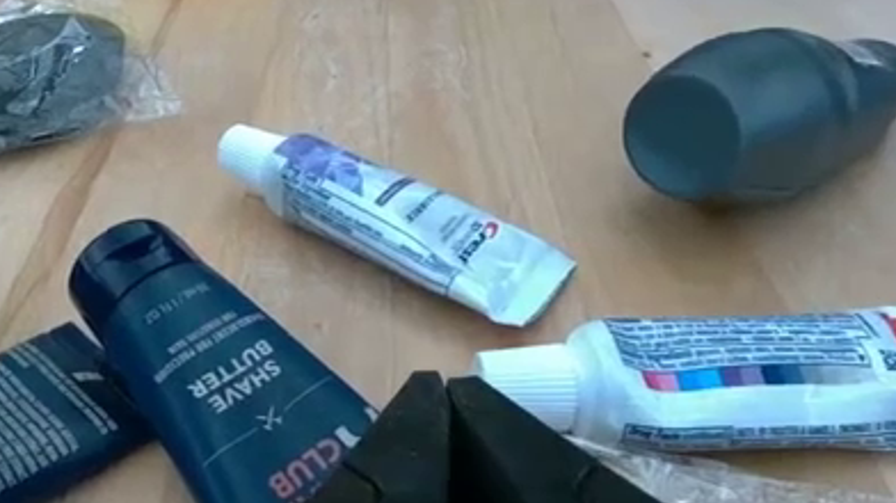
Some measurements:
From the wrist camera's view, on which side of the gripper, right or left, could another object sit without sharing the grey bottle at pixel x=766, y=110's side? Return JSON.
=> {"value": "left"}
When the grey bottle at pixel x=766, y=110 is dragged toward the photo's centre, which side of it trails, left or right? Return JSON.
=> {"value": "right"}
